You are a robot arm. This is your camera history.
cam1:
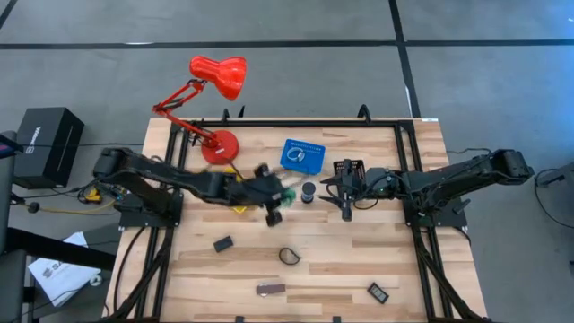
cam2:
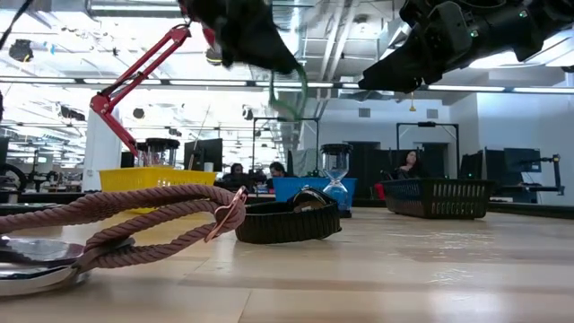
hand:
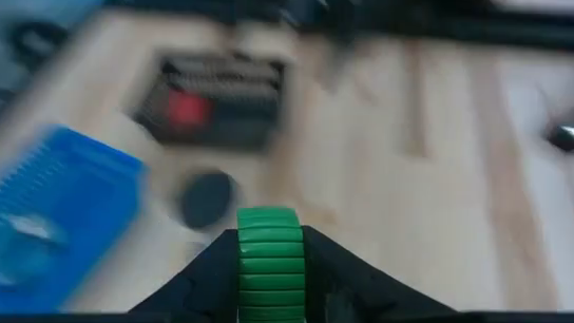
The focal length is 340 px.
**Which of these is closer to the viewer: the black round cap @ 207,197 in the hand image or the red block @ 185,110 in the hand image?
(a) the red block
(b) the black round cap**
b

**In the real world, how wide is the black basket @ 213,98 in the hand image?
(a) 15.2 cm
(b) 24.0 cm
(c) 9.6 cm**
a

